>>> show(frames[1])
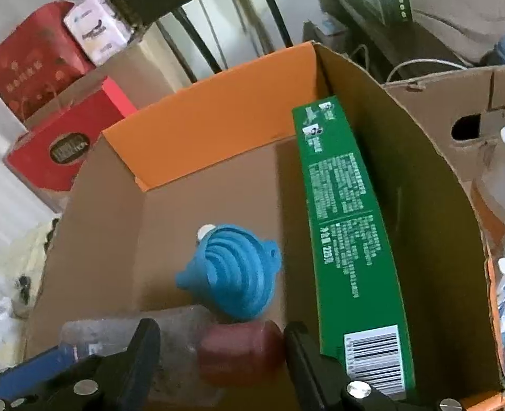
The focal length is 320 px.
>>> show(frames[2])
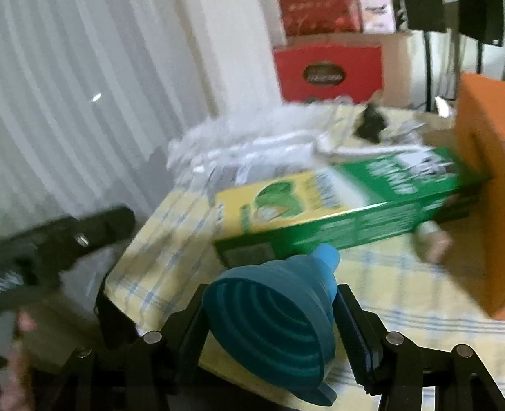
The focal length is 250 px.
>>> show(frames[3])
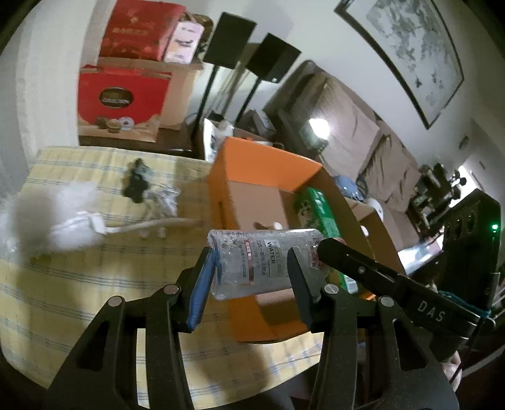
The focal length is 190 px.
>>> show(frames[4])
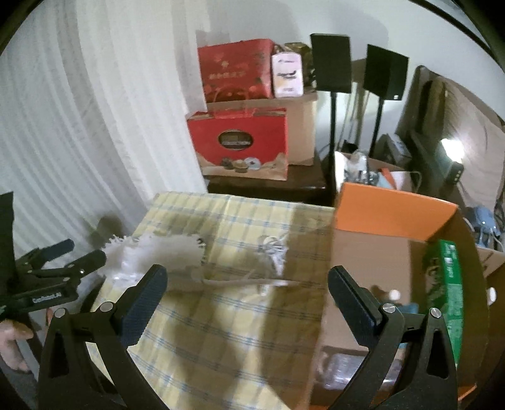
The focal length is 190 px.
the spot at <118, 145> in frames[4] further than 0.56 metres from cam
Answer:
Nope
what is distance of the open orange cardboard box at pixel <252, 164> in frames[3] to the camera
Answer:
0.361 metres
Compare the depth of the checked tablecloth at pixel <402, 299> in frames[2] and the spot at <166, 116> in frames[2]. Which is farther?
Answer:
The spot at <166, 116> in frames[2]
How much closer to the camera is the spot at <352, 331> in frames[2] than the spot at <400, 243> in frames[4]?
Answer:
0.177 metres
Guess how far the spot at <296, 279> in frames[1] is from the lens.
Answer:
0.226 metres
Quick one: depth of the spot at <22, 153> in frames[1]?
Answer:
0.615 metres
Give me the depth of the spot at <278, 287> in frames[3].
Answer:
0.122 metres
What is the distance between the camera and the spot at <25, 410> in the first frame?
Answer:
0.058 metres
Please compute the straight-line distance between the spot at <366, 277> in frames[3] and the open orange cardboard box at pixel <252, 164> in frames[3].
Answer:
0.296 metres
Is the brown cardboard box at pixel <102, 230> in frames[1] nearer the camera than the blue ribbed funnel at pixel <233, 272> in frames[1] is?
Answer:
Nope
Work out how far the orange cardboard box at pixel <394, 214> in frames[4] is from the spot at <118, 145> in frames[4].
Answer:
0.501 metres
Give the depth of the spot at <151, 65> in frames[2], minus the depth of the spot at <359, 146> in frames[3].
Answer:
-0.642 metres
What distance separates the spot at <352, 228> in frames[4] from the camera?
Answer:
0.284 metres
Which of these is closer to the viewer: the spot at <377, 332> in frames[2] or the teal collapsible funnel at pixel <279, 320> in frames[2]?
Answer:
The spot at <377, 332> in frames[2]
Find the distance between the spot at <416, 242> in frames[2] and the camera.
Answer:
0.174 metres
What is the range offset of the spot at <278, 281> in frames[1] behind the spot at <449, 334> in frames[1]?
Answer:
0.090 metres
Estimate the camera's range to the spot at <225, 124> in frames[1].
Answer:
0.317 metres
